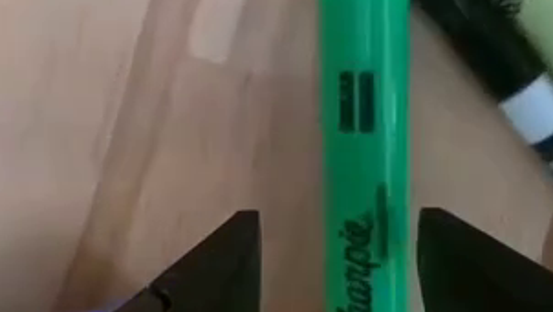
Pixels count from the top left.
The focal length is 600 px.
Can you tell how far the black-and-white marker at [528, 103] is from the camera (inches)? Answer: The black-and-white marker at [528, 103] sits 4.6 in from the camera.
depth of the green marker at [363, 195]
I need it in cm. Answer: From where the picture was taken, the green marker at [363, 195] is about 11.3 cm away.
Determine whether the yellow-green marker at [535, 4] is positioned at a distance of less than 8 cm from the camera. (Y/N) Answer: N
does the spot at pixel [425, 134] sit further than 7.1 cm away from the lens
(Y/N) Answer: Y
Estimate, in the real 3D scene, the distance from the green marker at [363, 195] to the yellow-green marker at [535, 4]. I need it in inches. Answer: The segment joining the green marker at [363, 195] and the yellow-green marker at [535, 4] has a length of 2.0 in.
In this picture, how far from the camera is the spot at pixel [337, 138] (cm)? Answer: Along the camera's viewing axis, the spot at pixel [337, 138] is 11.4 cm out.
